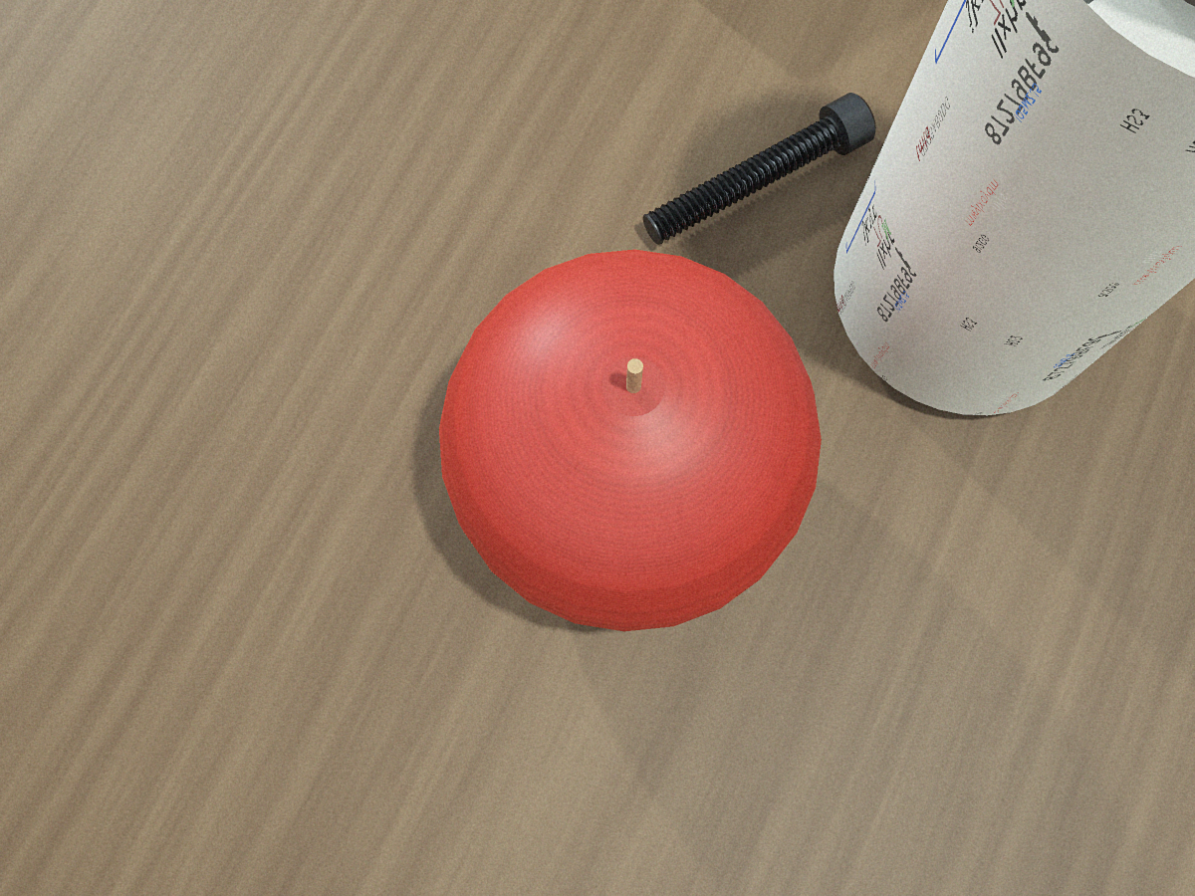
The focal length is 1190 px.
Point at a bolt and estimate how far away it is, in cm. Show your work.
Location: (768, 166)
Endpoints: (648, 231), (870, 111)
Span in pixels = √((870 - 648)² + (231 - 111)²) = 252 px
True span ≈ 5.9 cm
Depth = focal length × true span / span in pixels = 1190 × 5.9 / 252 = 27.9 cm
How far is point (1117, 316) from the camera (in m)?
0.205
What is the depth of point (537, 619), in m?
0.254
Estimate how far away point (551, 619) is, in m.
0.254
